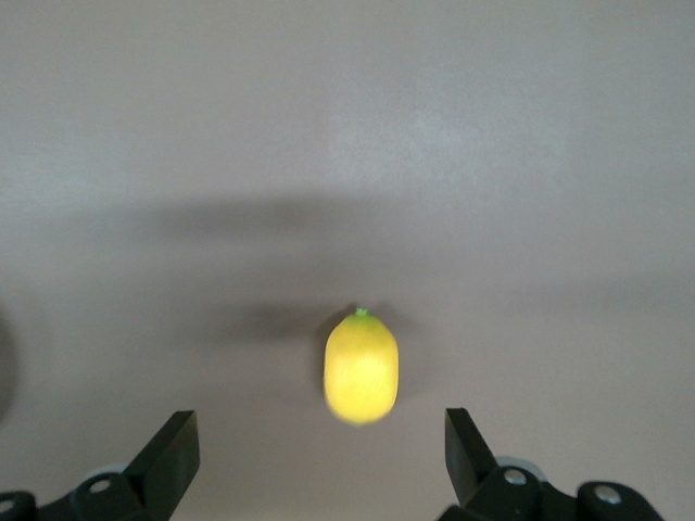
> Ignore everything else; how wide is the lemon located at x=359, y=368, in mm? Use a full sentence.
The estimated width of the lemon located at x=359, y=368 is 59 mm.
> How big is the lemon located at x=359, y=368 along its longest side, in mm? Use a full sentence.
The longest visible dimension of the lemon located at x=359, y=368 is 92 mm.
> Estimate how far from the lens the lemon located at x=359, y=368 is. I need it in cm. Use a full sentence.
The depth of the lemon located at x=359, y=368 is 31.1 cm.
